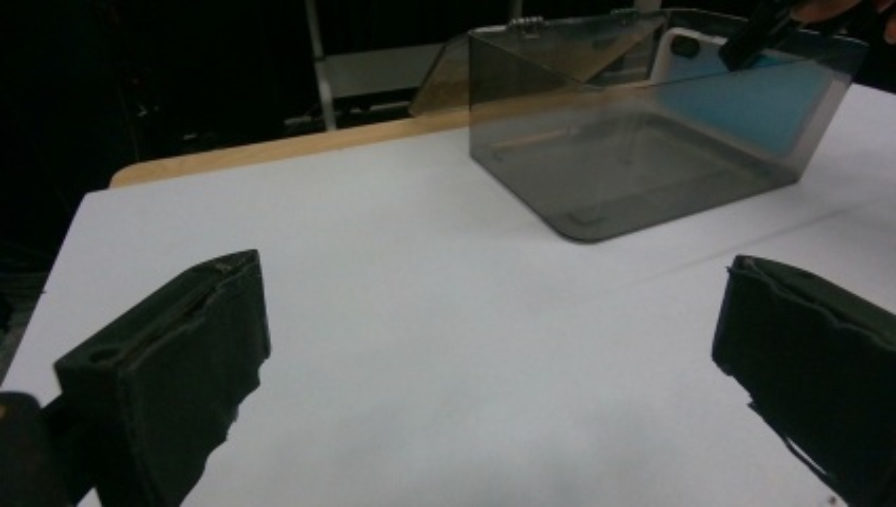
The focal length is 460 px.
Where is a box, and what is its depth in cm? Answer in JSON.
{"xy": [590, 180], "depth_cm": 26.7}
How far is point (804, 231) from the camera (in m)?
0.303
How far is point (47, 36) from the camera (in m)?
1.052
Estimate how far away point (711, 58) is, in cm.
39.9
